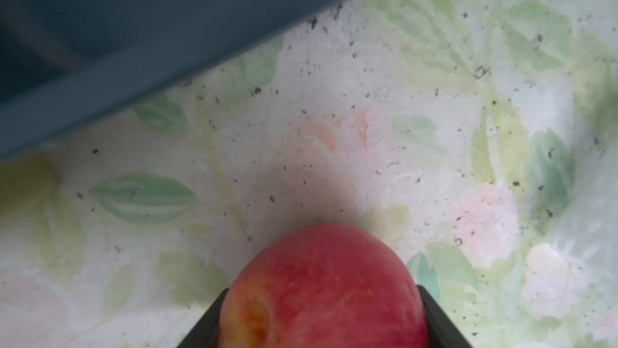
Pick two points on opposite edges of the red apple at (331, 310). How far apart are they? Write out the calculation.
Real size ≈ 5.8 cm
Edges: (221, 310), (423, 310)
Size in the image = 423 − 221 = 202 px
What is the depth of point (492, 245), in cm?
12.4
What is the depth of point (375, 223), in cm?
11.4
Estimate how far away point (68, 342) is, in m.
0.11
